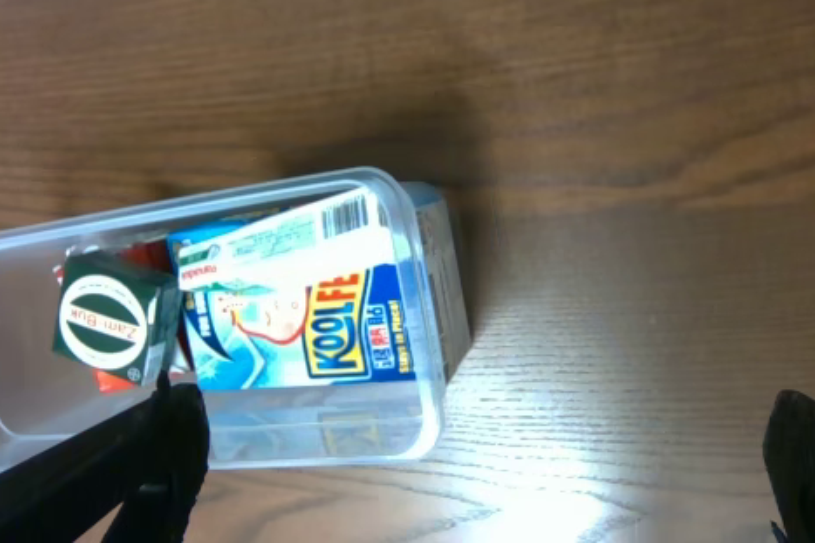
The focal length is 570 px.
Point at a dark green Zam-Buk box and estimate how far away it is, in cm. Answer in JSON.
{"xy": [119, 297], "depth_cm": 32.0}
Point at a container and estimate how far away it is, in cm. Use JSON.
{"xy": [20, 400], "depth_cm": 36.2}
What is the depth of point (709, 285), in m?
0.306
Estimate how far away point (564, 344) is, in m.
0.329
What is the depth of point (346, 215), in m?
0.258
